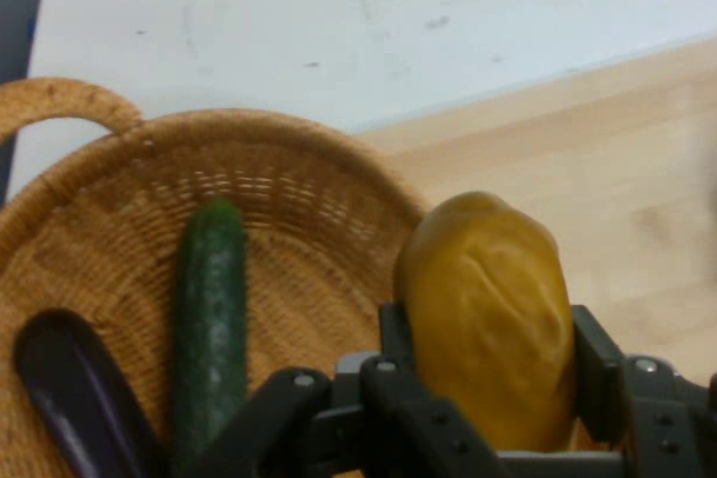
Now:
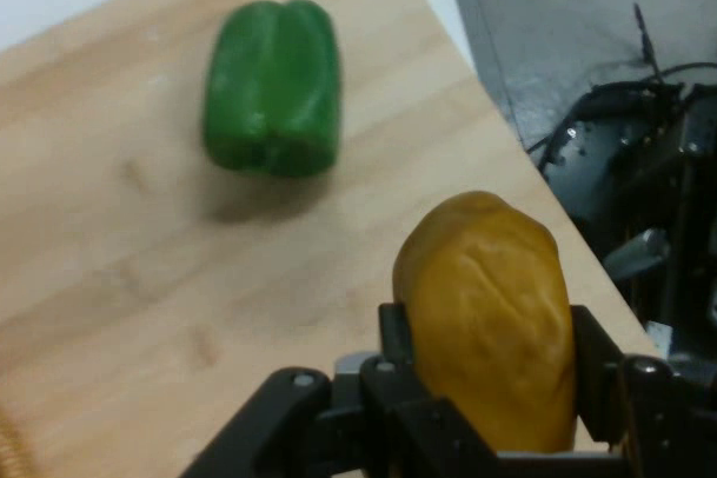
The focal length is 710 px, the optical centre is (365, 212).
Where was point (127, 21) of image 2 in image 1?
[661, 80]
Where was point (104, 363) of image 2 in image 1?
hidden
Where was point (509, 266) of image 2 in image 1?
moved
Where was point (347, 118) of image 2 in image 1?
out of view
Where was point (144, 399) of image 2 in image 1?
hidden
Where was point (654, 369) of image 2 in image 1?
on the gripper
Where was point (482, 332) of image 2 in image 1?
moved
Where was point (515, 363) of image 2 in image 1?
moved
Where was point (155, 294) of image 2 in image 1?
[664, 338]
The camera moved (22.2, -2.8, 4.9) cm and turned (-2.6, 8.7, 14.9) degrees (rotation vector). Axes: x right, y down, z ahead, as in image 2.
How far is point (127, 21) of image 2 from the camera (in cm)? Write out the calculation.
Match in image 1: (661, 80)
Lens distortion: small
Without the rotation = (661, 80) rotated by (2.6, -8.7, -14.9) degrees = (499, -2)
Parallax in x = 499 - 127 = 372 px
Pixels from centre = 499 - 365 = 134 px
Depth = (focal length * move right - pixels from centre * move ahead) / parallax = (710 * 22.2 - 134 * 4.9) / 372 = (15762 - 656.6) / 372 = 15105.4 / 372 = 40.6 cm
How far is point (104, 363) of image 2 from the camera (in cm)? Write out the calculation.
Match in image 1: hidden, so can't triangulate
Depth ~ 36.0 cm
